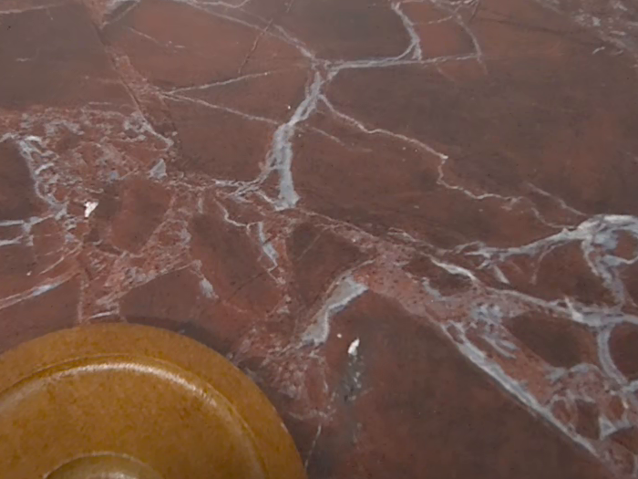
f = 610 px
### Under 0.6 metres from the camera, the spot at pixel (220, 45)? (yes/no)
yes

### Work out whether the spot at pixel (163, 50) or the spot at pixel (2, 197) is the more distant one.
spot at pixel (163, 50)

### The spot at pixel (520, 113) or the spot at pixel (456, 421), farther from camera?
spot at pixel (520, 113)

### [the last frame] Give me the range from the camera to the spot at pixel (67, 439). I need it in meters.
0.160

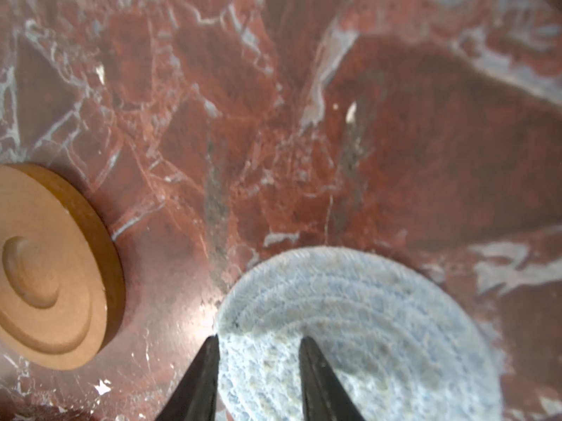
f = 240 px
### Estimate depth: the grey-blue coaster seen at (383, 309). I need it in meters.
0.091

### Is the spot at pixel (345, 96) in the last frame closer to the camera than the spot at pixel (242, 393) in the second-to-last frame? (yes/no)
yes

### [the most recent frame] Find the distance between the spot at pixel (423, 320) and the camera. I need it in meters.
0.090

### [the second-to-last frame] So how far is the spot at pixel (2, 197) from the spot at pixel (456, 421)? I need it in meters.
0.167

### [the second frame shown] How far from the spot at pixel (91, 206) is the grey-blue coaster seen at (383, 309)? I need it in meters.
0.136

